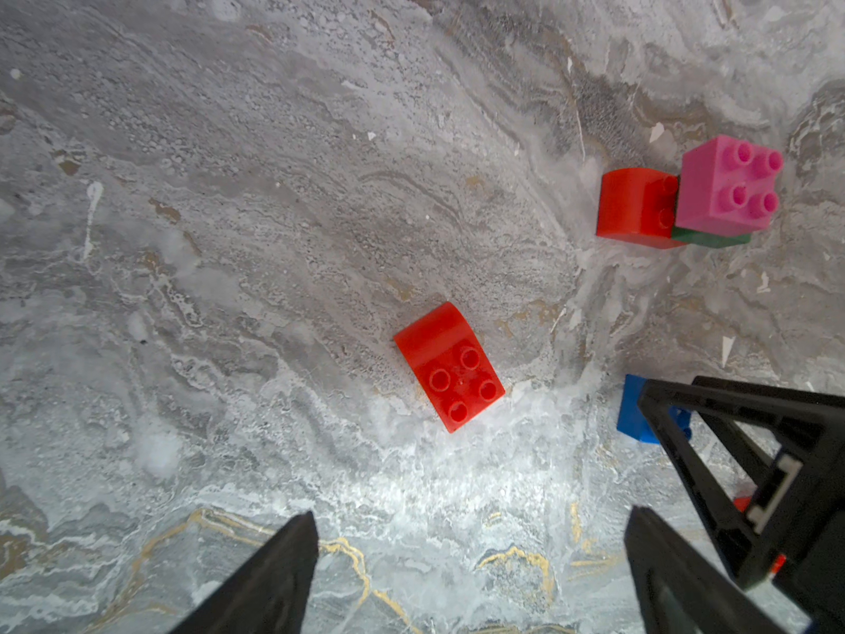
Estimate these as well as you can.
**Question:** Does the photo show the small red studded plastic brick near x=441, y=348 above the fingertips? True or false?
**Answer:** true

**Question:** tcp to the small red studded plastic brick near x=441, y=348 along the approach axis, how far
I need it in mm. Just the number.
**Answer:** 71

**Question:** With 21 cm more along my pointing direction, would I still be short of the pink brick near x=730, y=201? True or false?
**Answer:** false

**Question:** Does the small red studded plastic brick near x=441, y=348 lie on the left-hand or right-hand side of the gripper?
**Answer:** left

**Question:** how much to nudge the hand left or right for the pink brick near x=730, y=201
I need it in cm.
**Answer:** right 10.2

